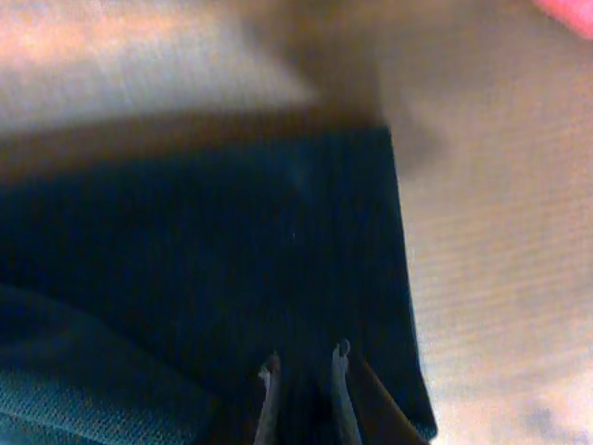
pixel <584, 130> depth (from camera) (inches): 6.3
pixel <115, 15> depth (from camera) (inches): 5.4
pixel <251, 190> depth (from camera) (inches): 6.3
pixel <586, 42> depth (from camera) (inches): 5.8
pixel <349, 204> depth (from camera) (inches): 6.5
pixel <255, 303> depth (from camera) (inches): 6.8
